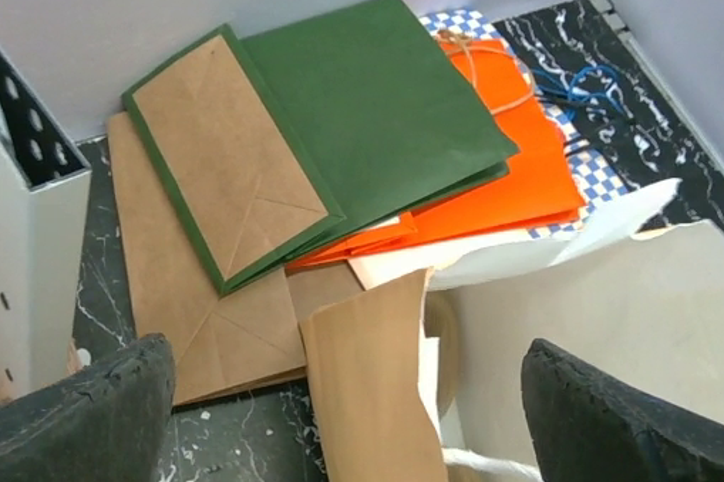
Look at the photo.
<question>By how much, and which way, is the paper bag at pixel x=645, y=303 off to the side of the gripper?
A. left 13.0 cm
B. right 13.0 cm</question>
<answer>B</answer>
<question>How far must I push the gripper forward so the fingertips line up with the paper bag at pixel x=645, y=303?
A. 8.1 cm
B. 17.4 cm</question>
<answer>A</answer>
